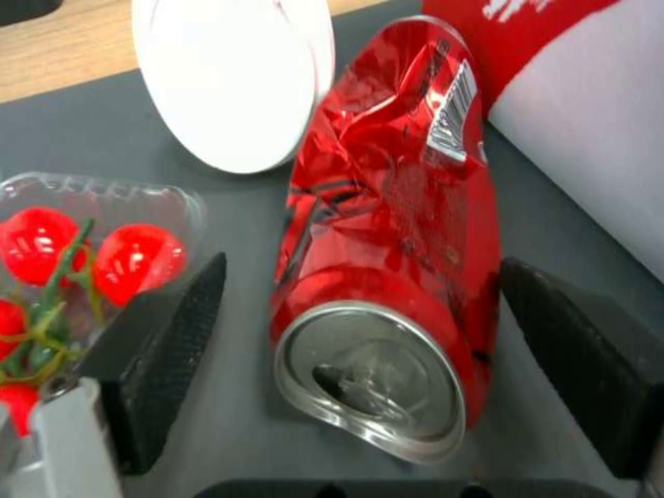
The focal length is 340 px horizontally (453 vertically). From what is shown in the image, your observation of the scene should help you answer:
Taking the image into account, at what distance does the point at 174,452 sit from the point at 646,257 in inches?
7.16

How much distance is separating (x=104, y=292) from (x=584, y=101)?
0.620ft

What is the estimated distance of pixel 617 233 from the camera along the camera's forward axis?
13.4cm

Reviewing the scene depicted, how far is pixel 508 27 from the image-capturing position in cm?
14.0

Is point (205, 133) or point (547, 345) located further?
point (205, 133)

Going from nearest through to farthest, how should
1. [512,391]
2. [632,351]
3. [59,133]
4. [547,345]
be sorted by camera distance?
[632,351] < [547,345] < [512,391] < [59,133]

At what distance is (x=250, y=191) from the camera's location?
0.599 feet

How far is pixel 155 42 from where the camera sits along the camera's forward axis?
5.85 inches

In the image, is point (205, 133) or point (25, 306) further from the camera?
point (205, 133)

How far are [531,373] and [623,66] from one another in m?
0.08

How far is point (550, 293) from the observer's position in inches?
3.64

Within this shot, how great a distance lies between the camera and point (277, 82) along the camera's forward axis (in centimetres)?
15.4

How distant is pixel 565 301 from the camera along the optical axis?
8.8 cm

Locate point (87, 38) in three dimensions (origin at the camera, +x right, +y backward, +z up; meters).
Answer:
(-0.236, -0.315, 0.152)

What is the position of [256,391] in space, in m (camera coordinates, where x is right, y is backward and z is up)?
(-0.030, -0.125, -0.040)

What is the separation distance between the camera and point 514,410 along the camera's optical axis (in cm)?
11.3

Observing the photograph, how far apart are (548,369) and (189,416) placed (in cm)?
12.0

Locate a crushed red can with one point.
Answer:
[394,228]
